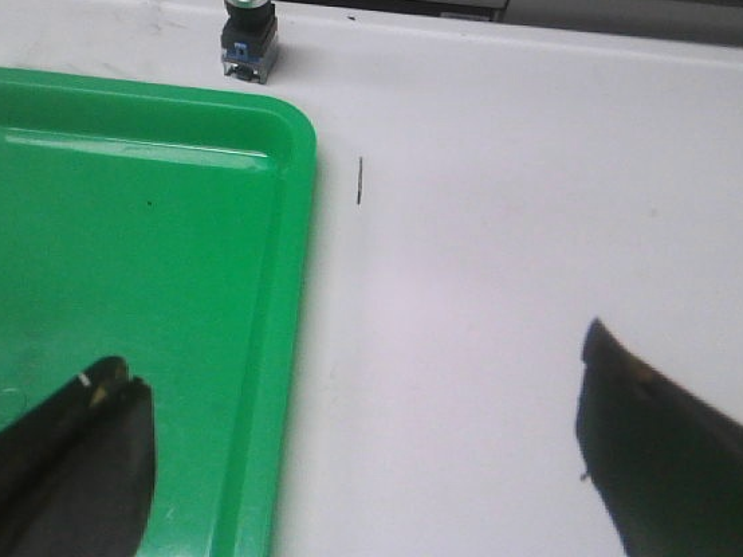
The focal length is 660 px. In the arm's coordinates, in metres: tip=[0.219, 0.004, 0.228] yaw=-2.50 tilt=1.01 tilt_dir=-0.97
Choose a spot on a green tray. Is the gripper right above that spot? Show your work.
Green tray: at (105, 218)
Going straight down, the gripper lands: below the picture
Offset right in the picture ≈ -0.134 m
Offset up in the picture ≈ 0.186 m
Picture right, in the arm's axes = (cos(yaw), sin(yaw)) = (cos(-2.50), sin(-2.50)) = (-0.801, -0.598)
Picture up, in the arm's axes = (-sin(yaw), cos(yaw)) = (0.598, -0.801)
Move = offset right × picture right + offset up × picture up = -0.134 × (-0.801, -0.598) + 0.186 × (0.598, -0.801) = (0.219, -0.069) m
Goal = tip + move = (0.219, 0.004) + (0.219, -0.069) = (0.438, -0.065) m
Distance to move = √(0.219² + (-0.069)²) = 0.230 m
Lined up (within 0.02 m)? 0.230 ≥ 0.02, so no
